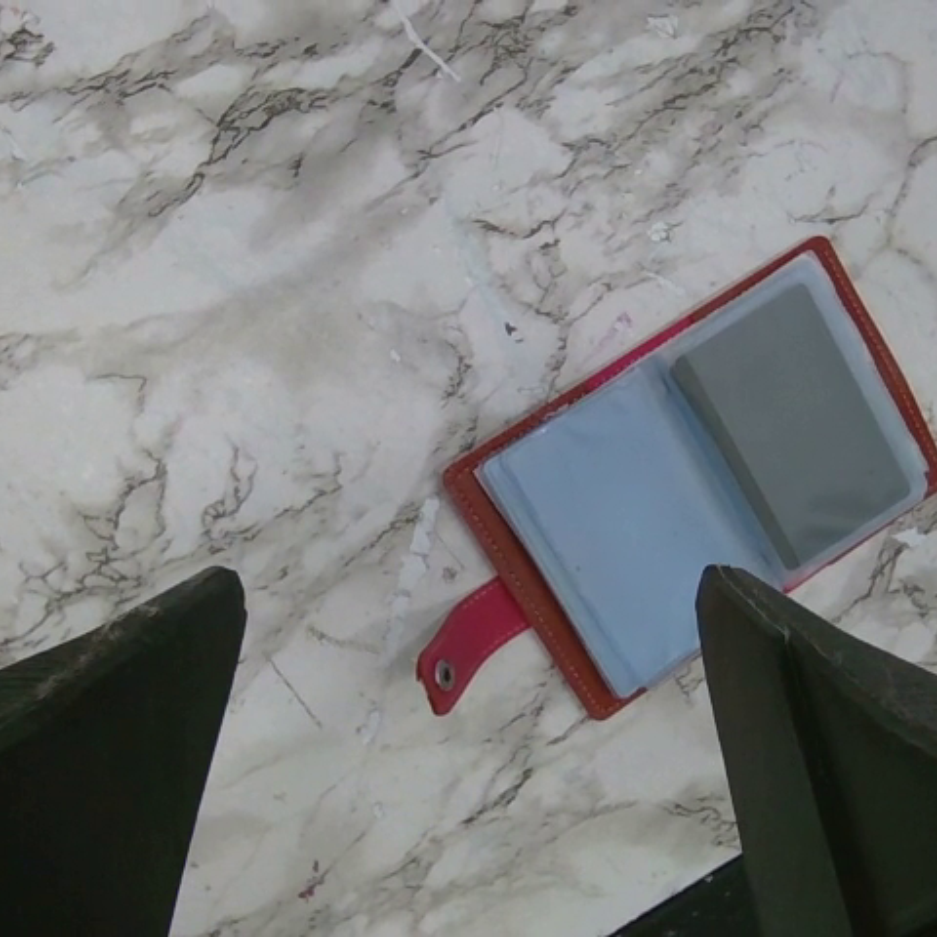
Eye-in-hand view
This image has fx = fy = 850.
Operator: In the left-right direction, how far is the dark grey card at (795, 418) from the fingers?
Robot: Right by 0.104m
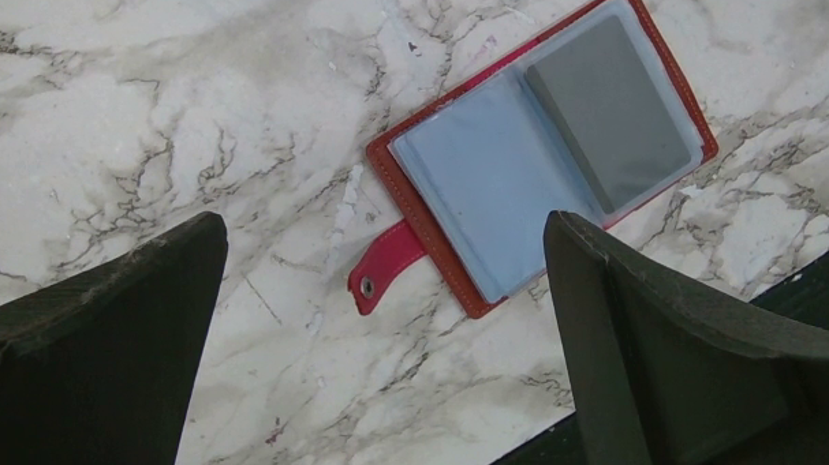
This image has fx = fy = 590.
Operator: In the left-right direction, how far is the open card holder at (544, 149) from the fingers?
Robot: Right by 0.070m
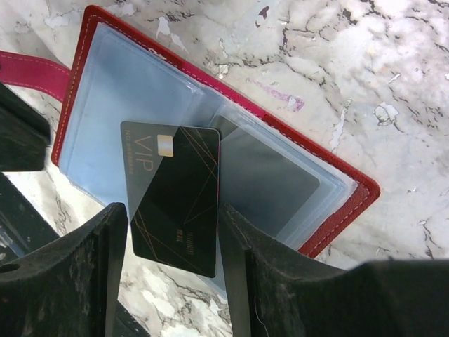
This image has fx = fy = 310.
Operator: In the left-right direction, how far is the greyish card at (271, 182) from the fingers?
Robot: Right by 0.046m
